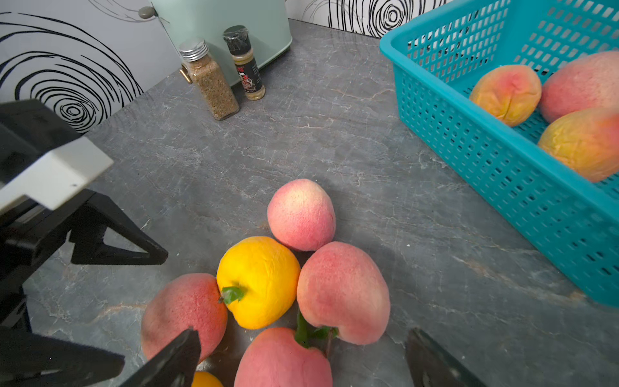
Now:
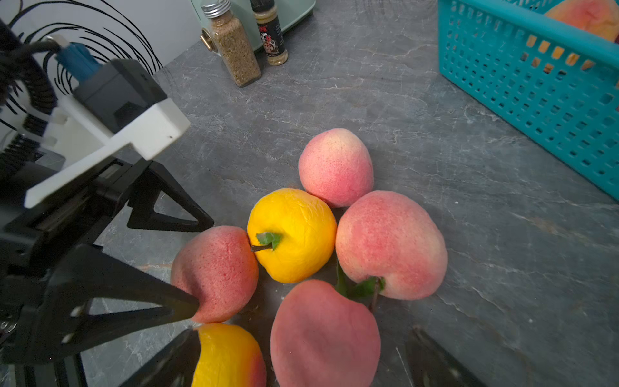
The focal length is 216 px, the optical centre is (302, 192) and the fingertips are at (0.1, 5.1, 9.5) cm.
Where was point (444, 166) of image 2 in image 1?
[399, 210]
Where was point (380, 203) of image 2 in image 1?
[333, 259]
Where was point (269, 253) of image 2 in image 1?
[236, 303]
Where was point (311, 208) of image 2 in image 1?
[274, 261]
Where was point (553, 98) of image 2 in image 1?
[482, 160]
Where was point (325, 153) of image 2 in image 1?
[289, 207]
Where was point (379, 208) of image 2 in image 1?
[332, 265]
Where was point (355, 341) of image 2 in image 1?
out of view
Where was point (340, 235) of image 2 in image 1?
[300, 286]
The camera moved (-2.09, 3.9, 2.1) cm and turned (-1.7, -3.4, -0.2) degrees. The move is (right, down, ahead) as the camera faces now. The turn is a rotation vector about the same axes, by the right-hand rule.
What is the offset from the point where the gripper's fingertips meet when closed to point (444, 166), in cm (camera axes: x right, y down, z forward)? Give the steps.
Same point in image 1: (399, 210)
Lens distortion: small, but non-square pixels can throw off triangulation
Depth by eye ≈ 23.6 cm
Right of the camera = (x − centre x) × depth / focal length = (444 − 302) × 23.6 / 216 = 15.5 cm
Down from the camera = (y − centre y) × depth / focal length = (166 − 192) × 23.6 / 216 = -2.8 cm
Offset = (right, down, depth) − fingertips = (15.5, -2.8, 23.6) − (0.1, 5.1, 9.5) = (15.4, -7.9, 14.1) cm
Between the fingers? no
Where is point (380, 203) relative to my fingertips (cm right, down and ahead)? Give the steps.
Same point in image 1: (333, 259)
Lens distortion: small, but non-square pixels can throw off triangulation
Depth by eye ≈ 15.8 cm
Right of the camera = (x − centre x) × depth / focal length = (380 − 302) × 15.8 / 216 = 5.7 cm
Down from the camera = (y − centre y) × depth / focal length = (203 − 192) × 15.8 / 216 = 0.8 cm
Offset = (right, down, depth) − fingertips = (5.7, 0.8, 15.8) − (0.1, 5.1, 9.5) = (5.6, -4.3, 6.3) cm
Between the fingers? no
